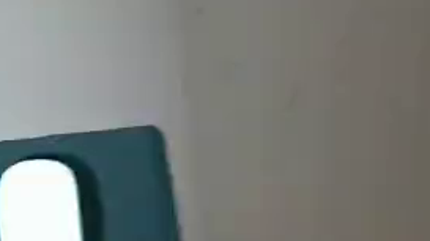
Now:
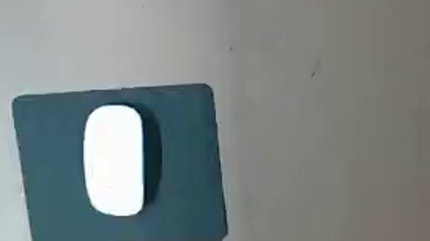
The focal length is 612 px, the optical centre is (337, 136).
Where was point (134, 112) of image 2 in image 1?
[64, 168]
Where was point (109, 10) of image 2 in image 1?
[16, 37]
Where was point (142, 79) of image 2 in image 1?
[68, 124]
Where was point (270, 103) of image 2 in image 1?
[236, 145]
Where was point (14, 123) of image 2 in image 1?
out of view
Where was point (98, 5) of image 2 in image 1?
[0, 32]
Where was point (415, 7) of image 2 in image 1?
[409, 23]
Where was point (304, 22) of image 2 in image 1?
[275, 46]
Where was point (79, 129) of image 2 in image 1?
out of view
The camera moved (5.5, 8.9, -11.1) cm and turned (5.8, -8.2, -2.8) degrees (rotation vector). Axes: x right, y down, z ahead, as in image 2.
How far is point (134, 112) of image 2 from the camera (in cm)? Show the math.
In image 1: (64, 168)
Lens distortion: small
Corrected for the turn = (64, 168) rotated by (-5.8, 8.2, 2.8) degrees = (159, 217)
Disparity in y = 217 - 112 = 105 px
Pixels from centre = 217 - 136 = 81 px
Depth = (focal length · move down - pixels from centre · move ahead) / disparity = (612 · 8.9 - 81 · (-11.1)) / 105 = (5446.8 - (-899.1)) / 105 = 6345.9 / 105 = 60.4 cm
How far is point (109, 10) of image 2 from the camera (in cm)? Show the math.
In image 1: (16, 37)
Lens distortion: small
Corrected for the turn = (16, 37) rotated by (-5.8, 8.2, 2.8) degrees = (127, 91)
Disparity in y = 91 - 10 = 81 px
Pixels from centre = 91 - 136 = -45 px
Depth = (focal length · move down - pixels from centre · move ahead) / disparity = (612 · 8.9 - (-45) · (-11.1)) / 81 = (5446.8 - 499.5) / 81 = 4947.3 / 81 = 61.1 cm
